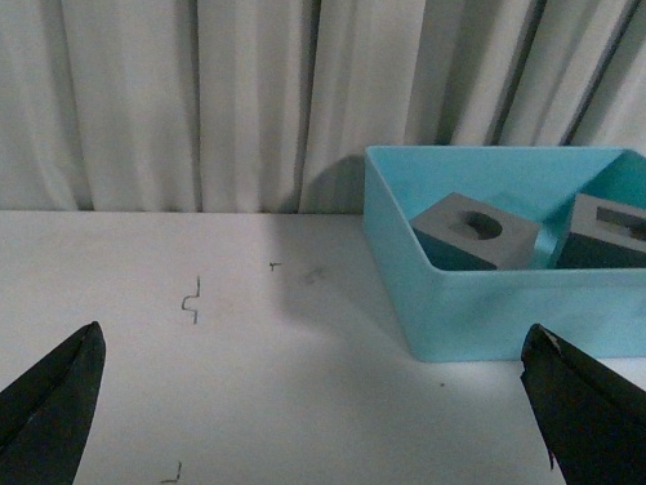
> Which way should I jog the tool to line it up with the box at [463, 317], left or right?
Right.
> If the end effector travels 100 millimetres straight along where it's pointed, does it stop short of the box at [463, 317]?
Yes.
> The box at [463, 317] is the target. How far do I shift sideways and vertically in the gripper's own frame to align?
Right: 155 millimetres; down: 199 millimetres.
